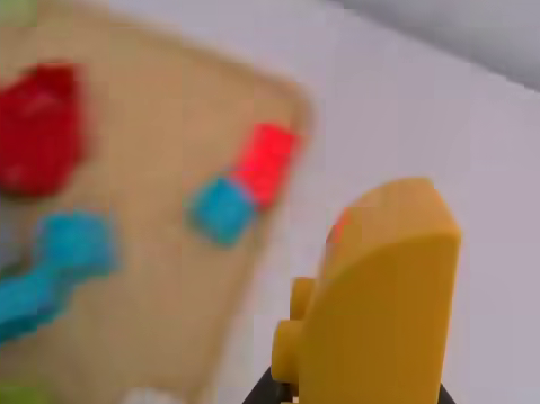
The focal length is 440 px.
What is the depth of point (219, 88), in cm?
34.7
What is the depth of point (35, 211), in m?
0.274
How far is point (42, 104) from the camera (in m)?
0.268
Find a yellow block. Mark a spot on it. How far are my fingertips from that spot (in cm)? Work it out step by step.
Where the fingertips would meet: at (337, 388), depth ≈ 9.5 cm
Yellow block: at (360, 348), depth ≈ 6.3 cm
Forward = object depth − fingertip depth = 6.3 − 9.5 = -3.2 cm
Right of the fingertips ≈ 0.3 cm
Down from the fingertips ≈ -1.7 cm
Distance = √(forward² + right² + down²) = √((-3.2)² + 0.3² + (-1.7)²) = 3.6 cm
